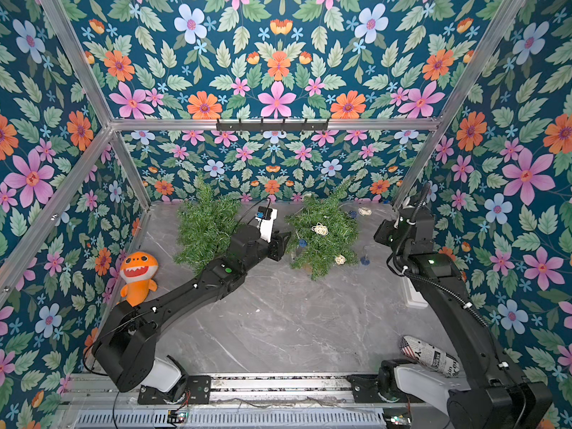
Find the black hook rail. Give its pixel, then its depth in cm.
(262, 127), 92.9 cm
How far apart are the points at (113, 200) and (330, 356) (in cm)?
96.1
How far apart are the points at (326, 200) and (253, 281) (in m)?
0.43
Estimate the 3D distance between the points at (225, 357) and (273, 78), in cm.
89.6
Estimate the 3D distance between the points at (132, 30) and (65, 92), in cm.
26.2
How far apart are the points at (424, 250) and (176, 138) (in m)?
0.90
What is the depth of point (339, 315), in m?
0.90
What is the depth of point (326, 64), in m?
0.81
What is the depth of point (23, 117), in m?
0.63
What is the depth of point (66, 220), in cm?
77.9
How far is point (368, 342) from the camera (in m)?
0.84
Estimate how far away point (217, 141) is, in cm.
102.5
